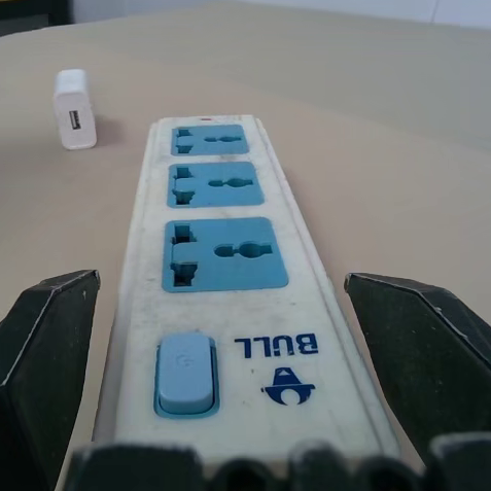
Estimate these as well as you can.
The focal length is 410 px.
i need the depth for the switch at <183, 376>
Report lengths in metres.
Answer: 0.079 m
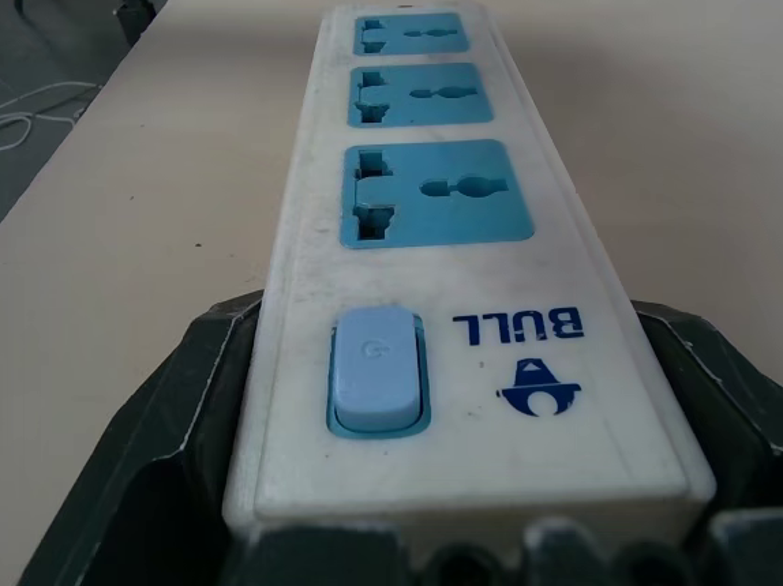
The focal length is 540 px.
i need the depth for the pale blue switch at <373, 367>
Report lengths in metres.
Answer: 0.067 m
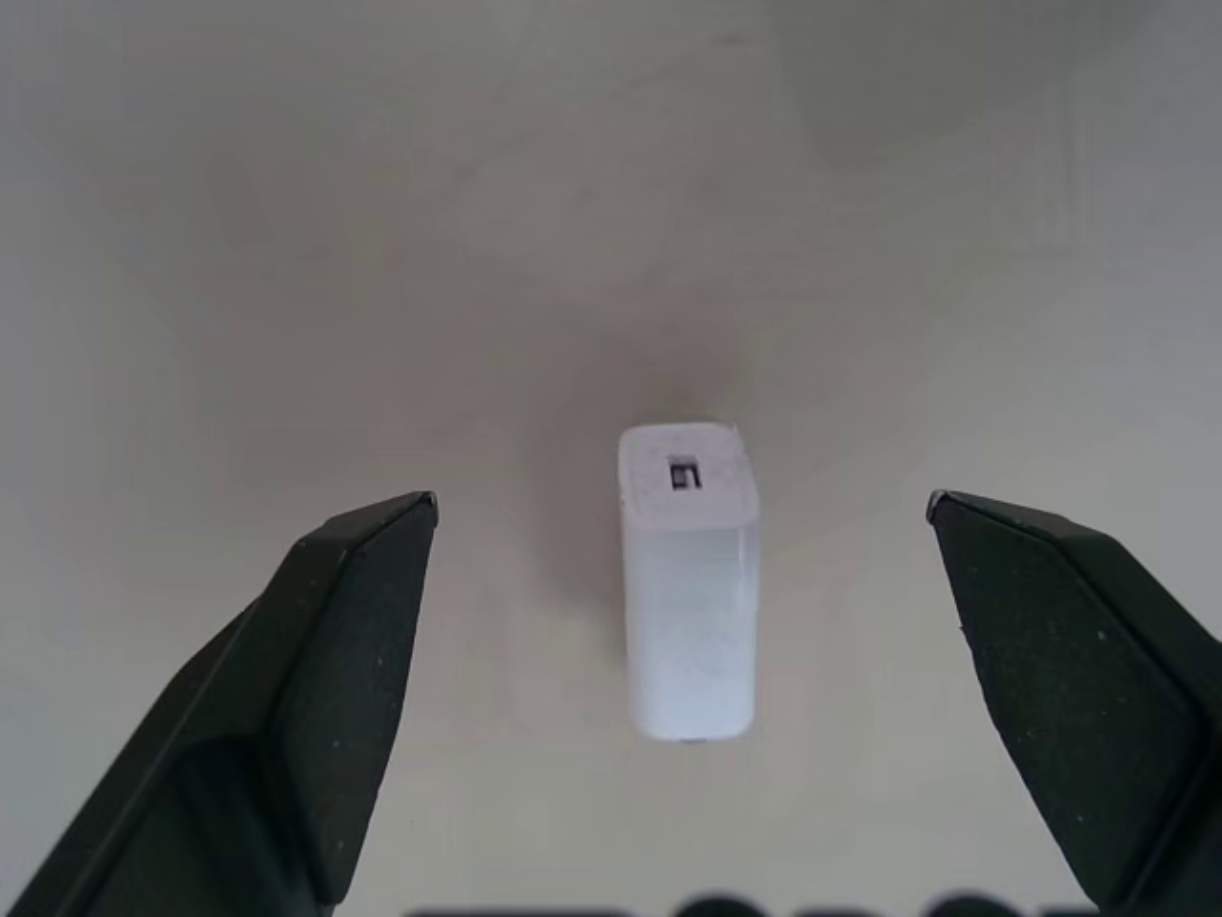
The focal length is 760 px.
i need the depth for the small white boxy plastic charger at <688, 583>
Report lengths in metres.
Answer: 0.118 m
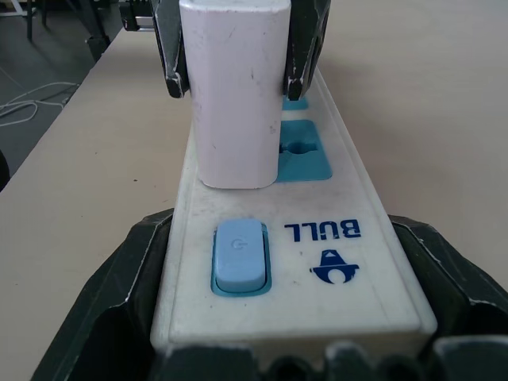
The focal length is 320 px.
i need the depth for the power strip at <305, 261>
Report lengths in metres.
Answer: 0.071 m
